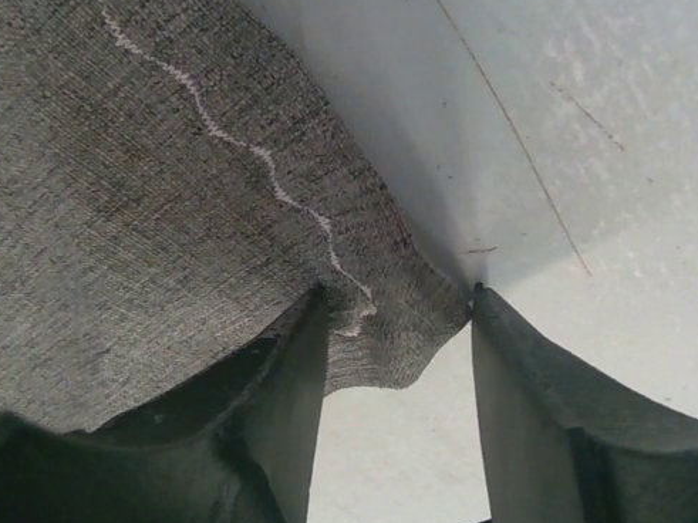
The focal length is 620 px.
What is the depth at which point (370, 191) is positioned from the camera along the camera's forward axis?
0.127 meters

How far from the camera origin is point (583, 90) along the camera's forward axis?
0.367ft

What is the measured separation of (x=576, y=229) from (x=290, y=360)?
0.071m

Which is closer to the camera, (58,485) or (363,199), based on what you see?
(58,485)

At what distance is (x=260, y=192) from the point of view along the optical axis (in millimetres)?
129

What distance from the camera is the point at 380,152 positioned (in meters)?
0.125

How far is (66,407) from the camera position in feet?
0.580

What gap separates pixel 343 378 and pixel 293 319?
0.053m

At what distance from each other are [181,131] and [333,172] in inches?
1.20

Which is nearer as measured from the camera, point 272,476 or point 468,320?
point 272,476

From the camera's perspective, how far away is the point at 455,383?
172mm

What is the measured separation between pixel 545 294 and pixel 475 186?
37 millimetres

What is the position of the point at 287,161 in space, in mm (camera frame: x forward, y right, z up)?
(123, -12, 20)

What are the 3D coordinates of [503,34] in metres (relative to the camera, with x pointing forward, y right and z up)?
(0.107, 0.028, 0.041)

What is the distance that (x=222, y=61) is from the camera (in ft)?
0.364

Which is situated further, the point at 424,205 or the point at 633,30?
the point at 424,205

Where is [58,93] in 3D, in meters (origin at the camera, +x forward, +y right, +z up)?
(0.118, -0.054, 0.032)

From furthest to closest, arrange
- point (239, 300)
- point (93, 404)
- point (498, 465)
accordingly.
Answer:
point (93, 404) → point (239, 300) → point (498, 465)

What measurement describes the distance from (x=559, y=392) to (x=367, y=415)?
0.351ft

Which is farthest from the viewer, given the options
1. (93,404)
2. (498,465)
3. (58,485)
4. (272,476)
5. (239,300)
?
(93,404)

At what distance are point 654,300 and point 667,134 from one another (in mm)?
47

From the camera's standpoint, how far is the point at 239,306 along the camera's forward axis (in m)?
0.153

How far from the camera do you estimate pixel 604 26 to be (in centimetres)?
10.4
